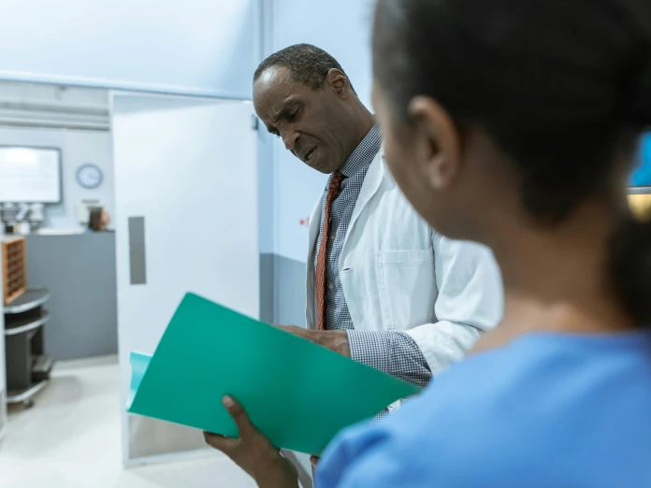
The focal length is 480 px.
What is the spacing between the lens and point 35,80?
88.1 inches

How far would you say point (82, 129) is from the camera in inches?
240

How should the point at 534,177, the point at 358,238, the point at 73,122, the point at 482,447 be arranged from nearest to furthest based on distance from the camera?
the point at 482,447 → the point at 534,177 → the point at 358,238 → the point at 73,122

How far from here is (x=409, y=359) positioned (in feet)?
2.76

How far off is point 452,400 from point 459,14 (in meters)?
0.24

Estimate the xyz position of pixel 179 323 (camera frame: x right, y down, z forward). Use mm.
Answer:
(-158, 87, 515)

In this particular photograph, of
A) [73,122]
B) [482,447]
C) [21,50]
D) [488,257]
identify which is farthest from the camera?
[73,122]

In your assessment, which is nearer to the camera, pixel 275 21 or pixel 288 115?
pixel 288 115

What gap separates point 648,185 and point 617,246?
223 mm

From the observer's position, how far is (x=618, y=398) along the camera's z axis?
27cm

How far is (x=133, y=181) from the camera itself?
2.47 meters

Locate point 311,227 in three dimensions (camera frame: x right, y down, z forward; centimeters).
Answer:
(-4, -4, 128)

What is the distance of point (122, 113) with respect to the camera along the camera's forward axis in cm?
242

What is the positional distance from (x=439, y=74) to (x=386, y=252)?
0.70 m

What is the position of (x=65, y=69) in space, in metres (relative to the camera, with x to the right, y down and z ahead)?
(-1.26, -0.85, 2.29)

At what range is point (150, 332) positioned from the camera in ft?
8.40

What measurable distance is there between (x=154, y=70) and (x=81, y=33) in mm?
364

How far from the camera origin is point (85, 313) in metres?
3.92

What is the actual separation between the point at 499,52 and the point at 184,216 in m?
2.43

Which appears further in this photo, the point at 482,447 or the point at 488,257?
the point at 488,257

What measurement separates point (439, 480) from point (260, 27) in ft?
9.05

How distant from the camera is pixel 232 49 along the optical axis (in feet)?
8.59

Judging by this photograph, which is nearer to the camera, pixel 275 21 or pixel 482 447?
pixel 482 447
